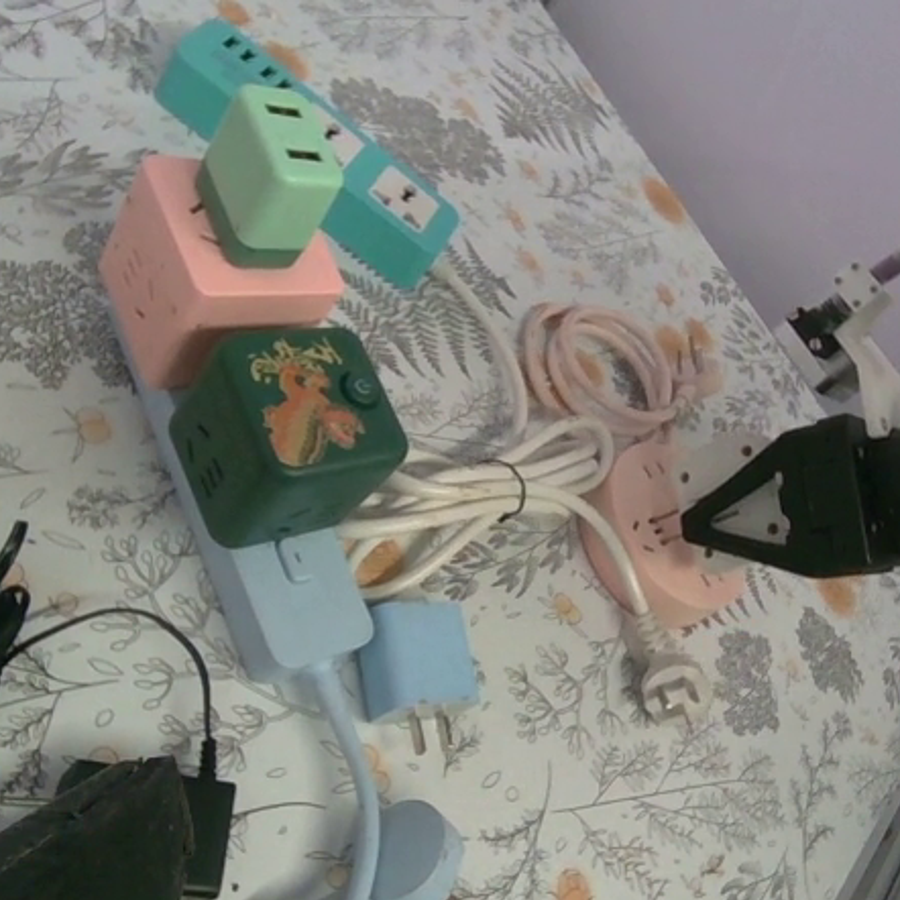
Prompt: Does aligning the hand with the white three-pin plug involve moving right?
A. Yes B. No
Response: A.

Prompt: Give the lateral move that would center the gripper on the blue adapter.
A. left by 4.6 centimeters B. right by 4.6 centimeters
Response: A.

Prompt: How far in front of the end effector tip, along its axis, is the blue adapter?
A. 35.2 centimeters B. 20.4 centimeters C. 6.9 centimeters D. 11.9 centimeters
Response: B.

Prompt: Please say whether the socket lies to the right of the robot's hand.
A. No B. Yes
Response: B.

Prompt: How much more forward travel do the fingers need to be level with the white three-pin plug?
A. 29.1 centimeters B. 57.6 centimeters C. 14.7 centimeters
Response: A.

